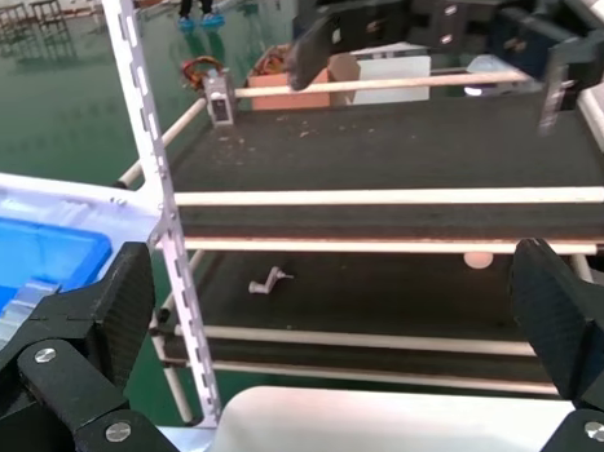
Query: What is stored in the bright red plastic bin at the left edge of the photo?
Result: The plastic bin at the left edge is bright blue, not red.
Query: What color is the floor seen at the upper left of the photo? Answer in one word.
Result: Green
Query: If I'm looking through this camera, how far away is the spot at (405, 168), in feet? Round it. Return JSON.
Result: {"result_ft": 4}
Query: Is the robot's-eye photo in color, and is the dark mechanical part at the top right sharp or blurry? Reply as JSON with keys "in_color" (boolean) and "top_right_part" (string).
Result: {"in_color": true, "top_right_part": "blurry"}
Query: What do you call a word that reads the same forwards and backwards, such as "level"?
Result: A palindrome
